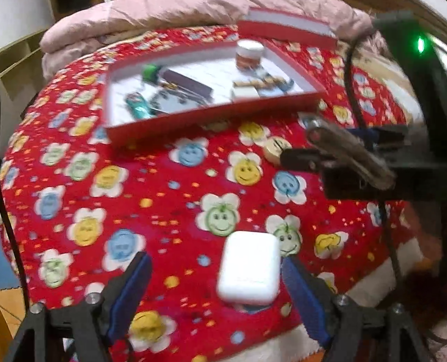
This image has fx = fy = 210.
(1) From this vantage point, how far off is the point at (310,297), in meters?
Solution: about 0.074 meters
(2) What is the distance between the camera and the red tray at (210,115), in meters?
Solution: about 0.222 meters
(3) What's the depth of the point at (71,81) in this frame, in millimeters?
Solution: about 297 millimeters
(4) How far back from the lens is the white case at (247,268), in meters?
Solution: about 0.136 meters
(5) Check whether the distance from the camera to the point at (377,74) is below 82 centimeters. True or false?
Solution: true
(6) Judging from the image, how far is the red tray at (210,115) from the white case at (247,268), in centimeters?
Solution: about 15.9 centimeters
